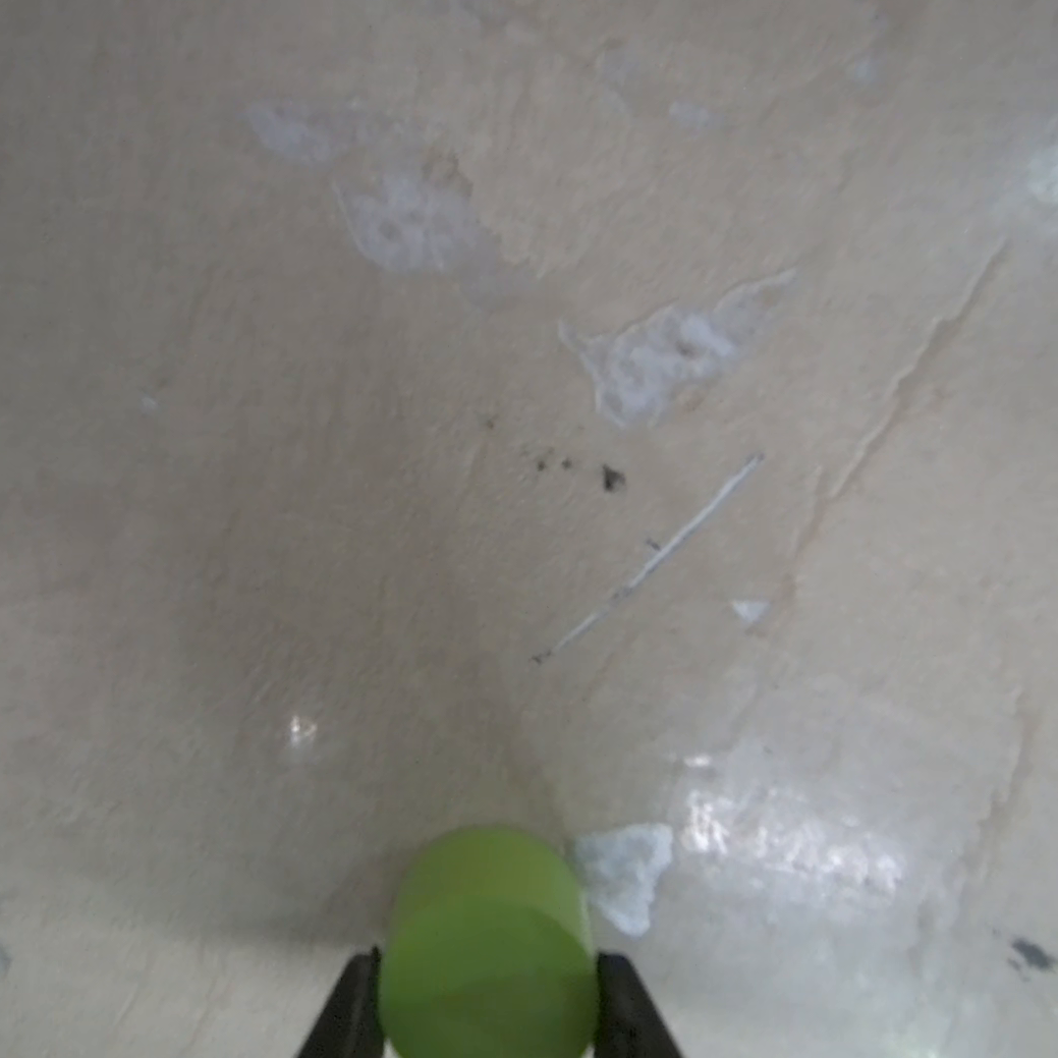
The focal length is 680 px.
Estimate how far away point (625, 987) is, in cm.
8.1
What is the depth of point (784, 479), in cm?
9.3
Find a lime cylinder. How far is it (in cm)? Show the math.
Position in the image: (491, 961)
Edges: (382, 963), (594, 963)
Size in pixels = 594 − 382 = 212 px
Physical size ≈ 2.8 cm
Depth = focal length × physical size / size in pixels = 680 × 2.8 / 212 = 9.0 cm
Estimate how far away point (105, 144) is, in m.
0.089
